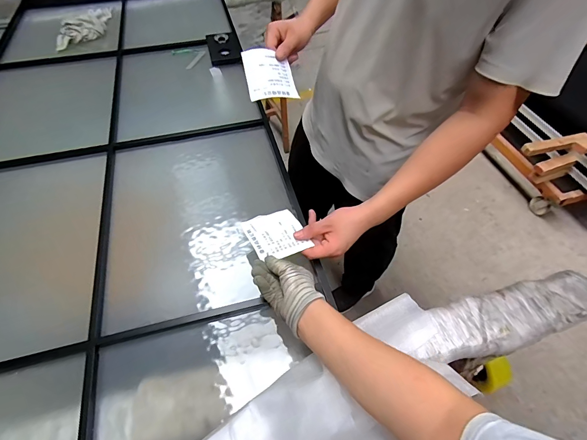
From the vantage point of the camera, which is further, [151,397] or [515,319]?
[515,319]

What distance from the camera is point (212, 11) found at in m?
1.218

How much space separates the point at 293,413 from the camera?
1.311ft

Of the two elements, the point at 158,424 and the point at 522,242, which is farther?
the point at 522,242

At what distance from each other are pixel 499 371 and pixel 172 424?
695 mm

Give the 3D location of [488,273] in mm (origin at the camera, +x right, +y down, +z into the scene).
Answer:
(966, 264, 1647)

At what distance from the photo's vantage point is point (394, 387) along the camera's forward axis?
35.5cm

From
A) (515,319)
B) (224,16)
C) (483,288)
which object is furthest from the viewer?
(483,288)

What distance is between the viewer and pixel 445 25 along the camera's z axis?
51.8 centimetres

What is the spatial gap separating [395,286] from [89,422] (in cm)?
137.8

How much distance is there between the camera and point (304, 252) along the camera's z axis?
580 mm

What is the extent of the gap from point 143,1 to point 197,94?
0.594m

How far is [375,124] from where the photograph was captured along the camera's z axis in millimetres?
702

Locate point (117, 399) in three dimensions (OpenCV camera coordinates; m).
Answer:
(-0.257, 0.263, 0.487)

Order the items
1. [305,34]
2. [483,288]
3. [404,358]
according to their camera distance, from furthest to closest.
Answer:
1. [483,288]
2. [305,34]
3. [404,358]

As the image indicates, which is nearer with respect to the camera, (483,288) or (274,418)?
(274,418)

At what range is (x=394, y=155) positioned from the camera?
743 mm

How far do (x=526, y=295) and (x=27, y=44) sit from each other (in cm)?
159.9

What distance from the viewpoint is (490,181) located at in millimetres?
2056

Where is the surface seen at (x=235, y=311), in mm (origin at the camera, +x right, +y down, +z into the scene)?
(-98, 155, 564)

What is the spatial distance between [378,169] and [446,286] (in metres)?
1.115

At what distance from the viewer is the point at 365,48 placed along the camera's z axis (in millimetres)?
638

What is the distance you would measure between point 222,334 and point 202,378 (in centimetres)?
6.8
